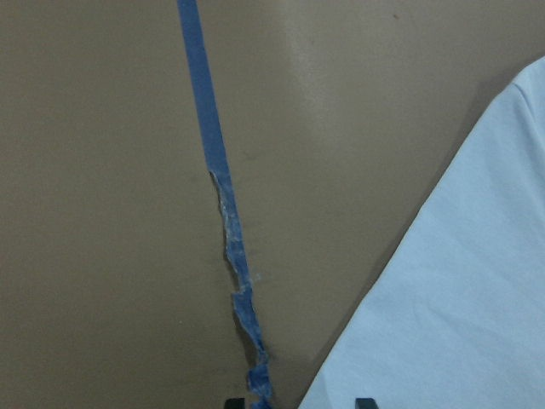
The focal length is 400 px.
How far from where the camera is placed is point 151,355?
0.160 metres

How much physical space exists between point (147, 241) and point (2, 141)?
0.253 ft

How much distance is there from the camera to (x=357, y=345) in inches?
6.94

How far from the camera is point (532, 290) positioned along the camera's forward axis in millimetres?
200

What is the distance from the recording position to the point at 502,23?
24.9cm

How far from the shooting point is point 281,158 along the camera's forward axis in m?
0.195

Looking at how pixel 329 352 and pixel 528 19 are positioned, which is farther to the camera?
pixel 528 19

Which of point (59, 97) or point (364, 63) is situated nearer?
point (59, 97)

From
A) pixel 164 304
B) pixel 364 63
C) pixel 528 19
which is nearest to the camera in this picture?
pixel 164 304

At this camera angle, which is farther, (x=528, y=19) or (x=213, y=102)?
(x=528, y=19)

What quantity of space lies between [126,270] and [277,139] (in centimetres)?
9.3

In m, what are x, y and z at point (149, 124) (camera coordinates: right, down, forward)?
(-0.058, -0.039, 0.187)

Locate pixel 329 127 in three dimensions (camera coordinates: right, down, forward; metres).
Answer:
(0.029, -0.041, 0.205)

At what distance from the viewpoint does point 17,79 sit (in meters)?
0.181

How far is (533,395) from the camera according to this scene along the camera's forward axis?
184mm

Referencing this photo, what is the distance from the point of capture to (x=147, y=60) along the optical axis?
196 mm

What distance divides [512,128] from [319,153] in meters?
0.117

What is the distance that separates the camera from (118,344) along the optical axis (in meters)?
0.159

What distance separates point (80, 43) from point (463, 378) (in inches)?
9.46

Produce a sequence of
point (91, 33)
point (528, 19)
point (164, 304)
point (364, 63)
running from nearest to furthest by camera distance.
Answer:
point (164, 304), point (91, 33), point (364, 63), point (528, 19)

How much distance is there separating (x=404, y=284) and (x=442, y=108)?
0.338ft

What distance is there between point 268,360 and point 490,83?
0.202 metres

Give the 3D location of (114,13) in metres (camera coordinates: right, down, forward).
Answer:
(-0.080, -0.098, 0.199)
